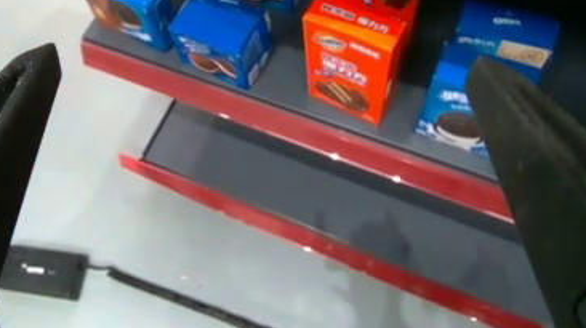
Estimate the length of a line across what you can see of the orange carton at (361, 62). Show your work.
Actual size ~ 10.6 cm
Edge pixels: (305, 42), (395, 75)
Apparent size = sqrt((395 - 305)**2 + (75 - 42)**2) = 96 px
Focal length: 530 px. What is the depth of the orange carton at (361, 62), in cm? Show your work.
Depth = focal length * actual size / apparent size = 530 * 10.6 / 96 = 58.5 cm
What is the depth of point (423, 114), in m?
0.62
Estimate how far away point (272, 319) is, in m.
1.06
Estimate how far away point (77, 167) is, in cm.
127.8
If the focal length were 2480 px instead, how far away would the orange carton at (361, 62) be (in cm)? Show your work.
Depth = focal length * actual size / apparent size = 2480 * 10.6 / 96 = 273.8 cm
